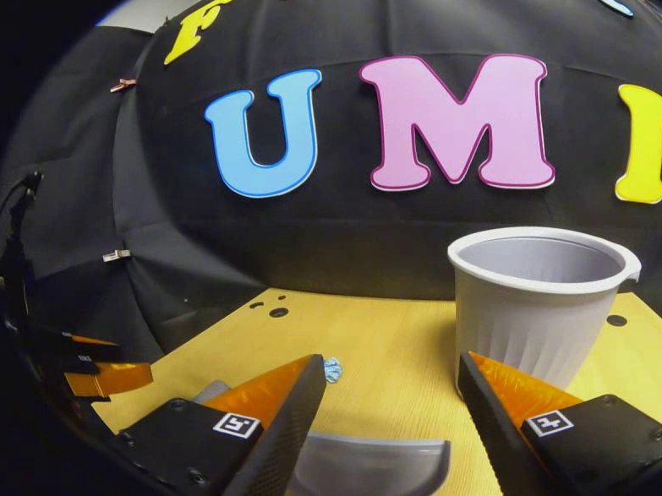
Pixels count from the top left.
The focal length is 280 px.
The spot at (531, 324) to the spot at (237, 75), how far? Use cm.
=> It comes to 83.4 cm.
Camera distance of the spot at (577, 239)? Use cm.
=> Looks like 25.8 cm.
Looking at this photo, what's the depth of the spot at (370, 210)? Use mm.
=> The spot at (370, 210) sits about 587 mm away.
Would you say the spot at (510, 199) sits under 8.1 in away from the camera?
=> Nope.
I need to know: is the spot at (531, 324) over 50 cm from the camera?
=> Nope.
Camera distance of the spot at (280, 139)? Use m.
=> About 0.585 m from the camera.
